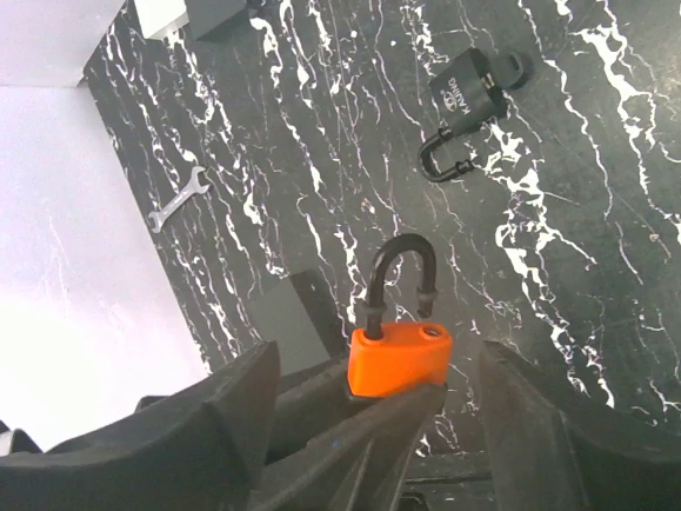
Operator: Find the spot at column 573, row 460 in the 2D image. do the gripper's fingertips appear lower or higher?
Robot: The gripper's fingertips are higher in the 2D image.
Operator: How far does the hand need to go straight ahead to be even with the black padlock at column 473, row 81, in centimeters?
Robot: 31.1 cm or so.
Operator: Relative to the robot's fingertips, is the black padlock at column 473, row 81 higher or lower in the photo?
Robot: The black padlock at column 473, row 81 is higher in the photo.
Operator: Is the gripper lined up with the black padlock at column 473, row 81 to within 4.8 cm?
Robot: no
